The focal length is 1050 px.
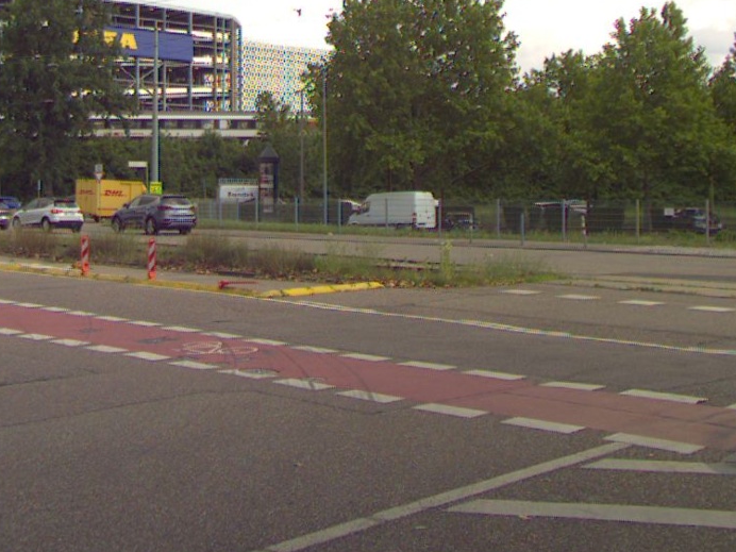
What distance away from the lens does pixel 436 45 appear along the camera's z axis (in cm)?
6843

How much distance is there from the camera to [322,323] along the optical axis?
11937mm

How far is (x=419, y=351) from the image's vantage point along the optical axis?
10.1m

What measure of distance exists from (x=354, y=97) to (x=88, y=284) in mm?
48620

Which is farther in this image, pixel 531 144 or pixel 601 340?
pixel 531 144

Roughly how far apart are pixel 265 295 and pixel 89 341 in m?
4.70

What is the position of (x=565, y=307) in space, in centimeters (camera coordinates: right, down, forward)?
(238, 35, 1377)

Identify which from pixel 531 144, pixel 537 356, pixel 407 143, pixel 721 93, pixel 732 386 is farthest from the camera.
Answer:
pixel 721 93

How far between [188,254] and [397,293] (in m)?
7.35

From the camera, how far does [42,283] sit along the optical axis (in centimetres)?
1616

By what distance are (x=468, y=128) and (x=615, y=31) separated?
38.7 feet

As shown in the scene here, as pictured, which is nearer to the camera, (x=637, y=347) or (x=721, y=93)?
(x=637, y=347)

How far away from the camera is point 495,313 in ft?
43.7

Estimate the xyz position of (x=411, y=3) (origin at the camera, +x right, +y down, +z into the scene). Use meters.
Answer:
(2.62, -16.30, 65.68)

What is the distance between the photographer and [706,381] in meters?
8.77

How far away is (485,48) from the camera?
67.0 m

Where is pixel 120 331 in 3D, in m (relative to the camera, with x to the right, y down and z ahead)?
(-2.67, 0.59, 11.15)

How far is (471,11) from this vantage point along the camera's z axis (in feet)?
209

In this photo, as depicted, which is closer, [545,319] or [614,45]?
[545,319]

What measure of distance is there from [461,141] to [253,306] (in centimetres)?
5660

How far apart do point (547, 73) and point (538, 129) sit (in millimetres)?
16099

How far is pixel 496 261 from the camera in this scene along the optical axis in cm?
2037

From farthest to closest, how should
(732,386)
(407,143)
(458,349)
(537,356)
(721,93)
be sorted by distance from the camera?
(721,93) → (407,143) → (458,349) → (537,356) → (732,386)
